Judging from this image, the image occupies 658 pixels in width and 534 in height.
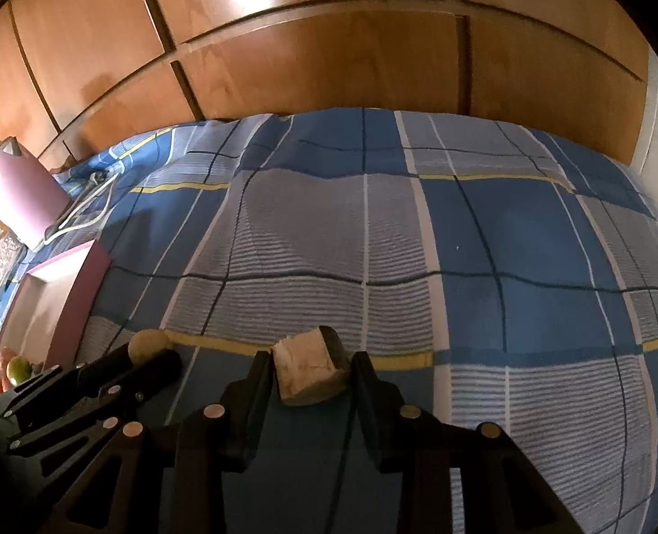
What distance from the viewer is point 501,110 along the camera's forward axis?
28.3 cm

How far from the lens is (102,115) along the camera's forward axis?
0.327m

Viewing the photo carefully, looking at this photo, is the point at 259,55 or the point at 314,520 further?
the point at 259,55

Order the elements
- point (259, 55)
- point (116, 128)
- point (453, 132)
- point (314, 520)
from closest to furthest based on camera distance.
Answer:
point (314, 520) < point (453, 132) < point (259, 55) < point (116, 128)

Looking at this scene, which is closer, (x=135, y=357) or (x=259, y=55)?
(x=135, y=357)

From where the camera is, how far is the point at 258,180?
21.5 cm

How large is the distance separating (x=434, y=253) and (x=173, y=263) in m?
0.192

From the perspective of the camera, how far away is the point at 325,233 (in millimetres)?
183

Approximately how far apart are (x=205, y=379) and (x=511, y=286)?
17.8cm

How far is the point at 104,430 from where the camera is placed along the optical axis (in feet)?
0.192

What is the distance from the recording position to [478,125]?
0.870ft

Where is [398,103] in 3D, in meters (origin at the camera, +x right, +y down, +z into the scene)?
(0.095, -0.220, 0.316)

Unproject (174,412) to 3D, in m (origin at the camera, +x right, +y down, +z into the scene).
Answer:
(-0.084, 0.079, 0.118)

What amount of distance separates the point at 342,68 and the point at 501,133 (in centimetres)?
21.0

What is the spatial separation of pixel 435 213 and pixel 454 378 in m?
0.112

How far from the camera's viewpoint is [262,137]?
0.912 ft

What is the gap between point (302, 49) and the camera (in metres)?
0.271
